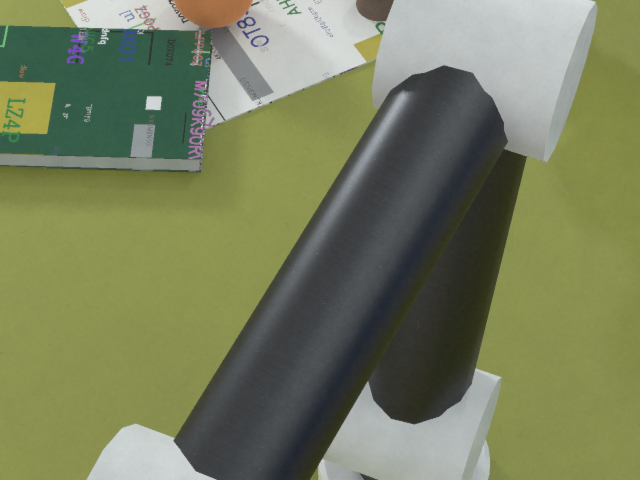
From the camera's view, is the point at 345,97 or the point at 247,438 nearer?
the point at 247,438

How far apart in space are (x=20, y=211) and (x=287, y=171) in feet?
0.77

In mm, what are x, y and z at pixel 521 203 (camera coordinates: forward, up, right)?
(1373, 32, 176)

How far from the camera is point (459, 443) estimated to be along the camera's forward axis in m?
1.08

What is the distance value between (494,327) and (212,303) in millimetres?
234

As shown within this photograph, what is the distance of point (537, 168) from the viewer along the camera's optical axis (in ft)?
4.58

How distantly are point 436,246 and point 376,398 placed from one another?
0.24 meters

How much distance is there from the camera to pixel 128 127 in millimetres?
1391

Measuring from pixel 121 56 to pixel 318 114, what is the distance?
0.619 feet

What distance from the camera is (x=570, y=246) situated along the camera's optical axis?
1.35 meters

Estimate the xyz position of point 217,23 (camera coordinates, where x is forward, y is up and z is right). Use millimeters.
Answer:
(1458, 201, -95)

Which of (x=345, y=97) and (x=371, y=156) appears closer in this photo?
(x=371, y=156)

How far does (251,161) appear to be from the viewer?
55.00 inches

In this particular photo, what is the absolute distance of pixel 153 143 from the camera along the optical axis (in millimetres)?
1380

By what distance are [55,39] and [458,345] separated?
58.5cm

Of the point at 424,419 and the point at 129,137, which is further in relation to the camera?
the point at 129,137

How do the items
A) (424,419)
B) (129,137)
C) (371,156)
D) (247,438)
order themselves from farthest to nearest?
(129,137) → (424,419) → (371,156) → (247,438)

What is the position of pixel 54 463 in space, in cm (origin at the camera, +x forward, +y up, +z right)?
(121.8, -17.3, -20.6)

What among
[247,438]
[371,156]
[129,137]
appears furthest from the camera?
[129,137]

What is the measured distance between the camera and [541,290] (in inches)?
51.93

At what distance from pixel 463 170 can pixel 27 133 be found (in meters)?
0.60

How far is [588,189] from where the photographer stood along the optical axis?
1.38 metres

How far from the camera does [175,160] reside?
54.15 inches
